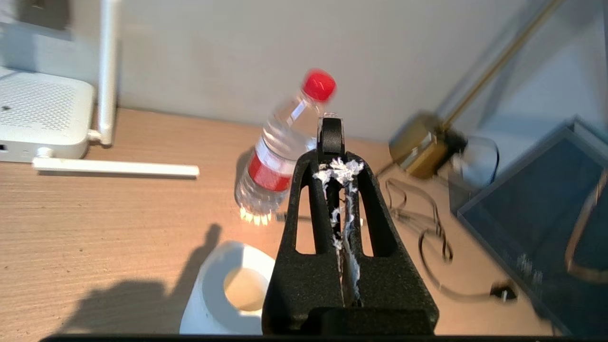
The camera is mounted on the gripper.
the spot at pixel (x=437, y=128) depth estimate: 64cm.
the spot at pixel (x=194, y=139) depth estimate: 47cm.
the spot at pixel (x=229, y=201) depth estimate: 42cm.
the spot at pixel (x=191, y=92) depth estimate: 47cm.
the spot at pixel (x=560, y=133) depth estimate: 54cm.
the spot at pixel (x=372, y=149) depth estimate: 67cm.
